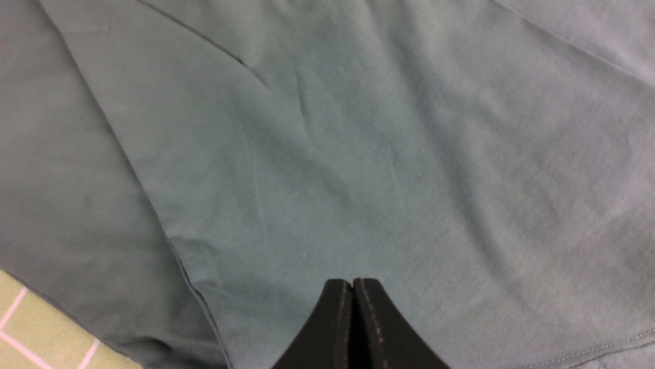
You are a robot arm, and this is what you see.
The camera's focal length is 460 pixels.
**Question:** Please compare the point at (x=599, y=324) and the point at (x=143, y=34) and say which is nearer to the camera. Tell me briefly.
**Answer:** That's the point at (x=599, y=324).

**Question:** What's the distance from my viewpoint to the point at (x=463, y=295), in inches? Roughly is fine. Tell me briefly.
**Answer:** 8 in from the camera.

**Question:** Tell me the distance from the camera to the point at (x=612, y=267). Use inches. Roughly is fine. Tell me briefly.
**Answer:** It's about 8 in away.

